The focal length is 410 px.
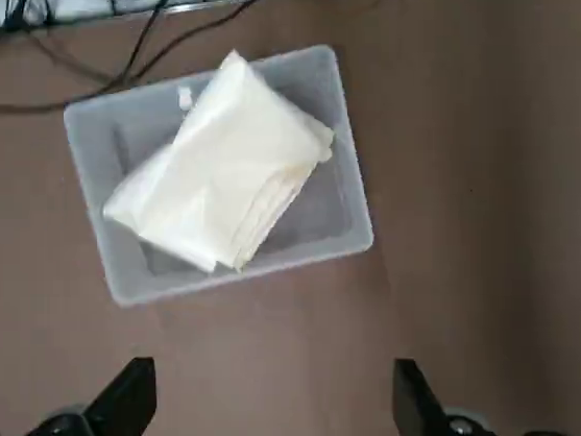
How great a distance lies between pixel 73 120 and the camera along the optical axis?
48.9 centimetres

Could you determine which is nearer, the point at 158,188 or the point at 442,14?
the point at 158,188

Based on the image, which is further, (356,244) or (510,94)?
(510,94)

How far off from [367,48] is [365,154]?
14.5 cm

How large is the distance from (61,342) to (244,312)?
0.28 m

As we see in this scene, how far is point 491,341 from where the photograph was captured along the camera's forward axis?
0.58 m

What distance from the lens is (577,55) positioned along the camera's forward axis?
0.56 m

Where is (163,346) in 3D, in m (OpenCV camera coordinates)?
(-0.188, 0.191, 0.593)

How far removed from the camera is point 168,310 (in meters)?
0.59

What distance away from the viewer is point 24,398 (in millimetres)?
599

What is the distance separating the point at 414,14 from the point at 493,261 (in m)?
0.36

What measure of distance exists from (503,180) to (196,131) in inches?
16.72

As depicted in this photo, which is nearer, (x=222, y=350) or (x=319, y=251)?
(x=319, y=251)

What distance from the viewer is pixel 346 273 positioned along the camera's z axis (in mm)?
583

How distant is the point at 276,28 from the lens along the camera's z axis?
56.5 centimetres

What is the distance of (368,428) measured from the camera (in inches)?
23.36

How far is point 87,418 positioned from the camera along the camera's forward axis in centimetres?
10.4

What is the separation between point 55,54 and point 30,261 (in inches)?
11.57

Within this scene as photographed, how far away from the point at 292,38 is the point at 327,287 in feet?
1.16

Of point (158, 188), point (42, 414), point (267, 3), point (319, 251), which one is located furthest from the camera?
point (42, 414)

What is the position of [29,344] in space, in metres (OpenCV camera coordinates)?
(-0.386, 0.188, 0.595)

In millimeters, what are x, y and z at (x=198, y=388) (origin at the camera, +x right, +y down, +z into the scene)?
(-137, 255, 595)

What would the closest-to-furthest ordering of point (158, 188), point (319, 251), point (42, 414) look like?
point (158, 188), point (319, 251), point (42, 414)
